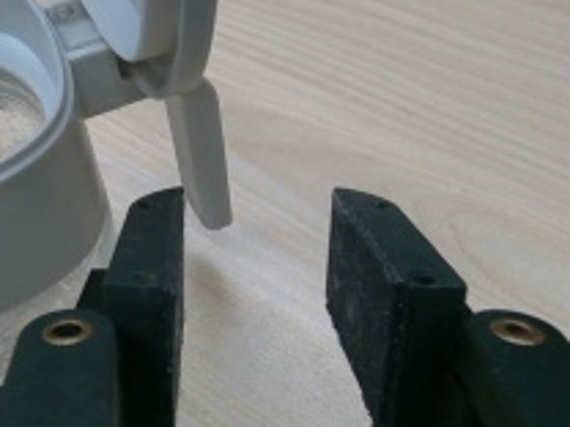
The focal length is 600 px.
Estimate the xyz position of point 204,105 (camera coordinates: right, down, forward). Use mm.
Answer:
(-19, -26, 140)

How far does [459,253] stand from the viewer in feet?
0.710

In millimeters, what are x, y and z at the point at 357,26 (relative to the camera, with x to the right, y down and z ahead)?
(34, -92, 295)

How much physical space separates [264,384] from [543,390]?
12.5 centimetres

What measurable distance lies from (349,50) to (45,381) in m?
0.248

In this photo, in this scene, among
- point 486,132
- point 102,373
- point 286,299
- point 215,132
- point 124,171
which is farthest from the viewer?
point 486,132

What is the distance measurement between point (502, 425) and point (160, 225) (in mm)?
52

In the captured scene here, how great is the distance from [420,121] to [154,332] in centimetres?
20.5

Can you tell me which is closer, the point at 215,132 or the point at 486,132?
the point at 215,132

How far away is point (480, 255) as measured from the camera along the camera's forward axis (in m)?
0.217

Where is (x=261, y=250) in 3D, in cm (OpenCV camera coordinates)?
(-0.9, 1.3, 21.0)

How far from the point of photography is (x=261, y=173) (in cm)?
23.2

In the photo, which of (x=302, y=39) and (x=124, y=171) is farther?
(x=302, y=39)

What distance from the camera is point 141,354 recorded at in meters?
0.073

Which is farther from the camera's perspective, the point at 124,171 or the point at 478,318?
the point at 124,171

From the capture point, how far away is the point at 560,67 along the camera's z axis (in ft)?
0.933

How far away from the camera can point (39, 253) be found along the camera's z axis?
0.109 meters

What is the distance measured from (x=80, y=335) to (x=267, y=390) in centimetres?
12.1

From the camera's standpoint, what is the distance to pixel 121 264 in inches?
3.01

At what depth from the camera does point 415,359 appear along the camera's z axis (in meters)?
0.080

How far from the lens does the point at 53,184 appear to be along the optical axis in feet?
0.338

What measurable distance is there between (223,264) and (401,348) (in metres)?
0.131

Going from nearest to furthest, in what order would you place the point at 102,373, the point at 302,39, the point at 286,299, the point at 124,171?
the point at 102,373
the point at 286,299
the point at 124,171
the point at 302,39
